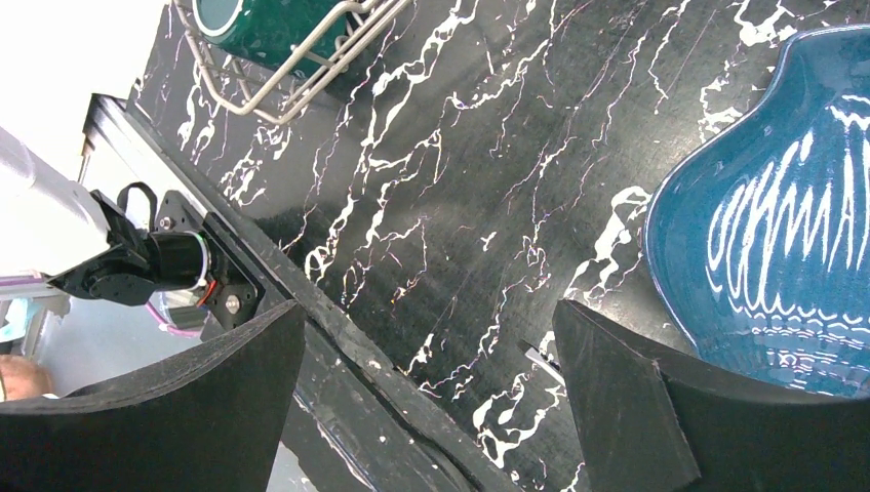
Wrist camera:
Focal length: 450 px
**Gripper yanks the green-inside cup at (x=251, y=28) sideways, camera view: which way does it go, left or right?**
right

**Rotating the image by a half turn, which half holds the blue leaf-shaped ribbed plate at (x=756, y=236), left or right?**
left

